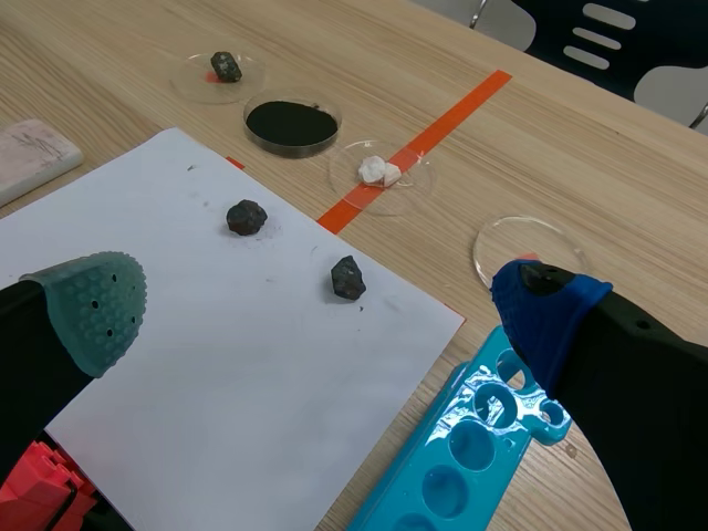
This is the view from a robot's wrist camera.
camera to the surface at (148, 104) distance pls
about 0.396 meters
depth of the surface at (284, 189)
about 0.354 meters
Work out how far the surface at (284, 189) is from the surface at (50, 468).
about 0.235 meters
What depth would a depth sensor at the camera report for the surface at (288, 31)?
about 0.496 meters
hey which is further back, the surface at (50, 468) or the surface at (87, 351)
the surface at (50, 468)
What's the camera depth reading for the surface at (83, 488)?
about 0.220 meters
Estimate the distance from the camera to the surface at (319, 77).
about 0.450 meters
